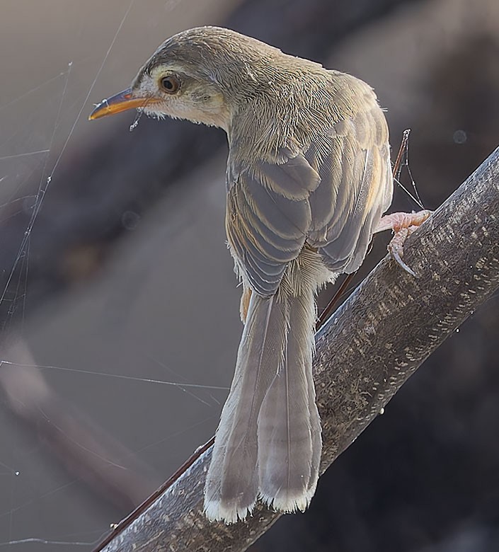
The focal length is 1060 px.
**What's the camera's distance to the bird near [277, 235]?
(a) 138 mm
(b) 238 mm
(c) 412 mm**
b

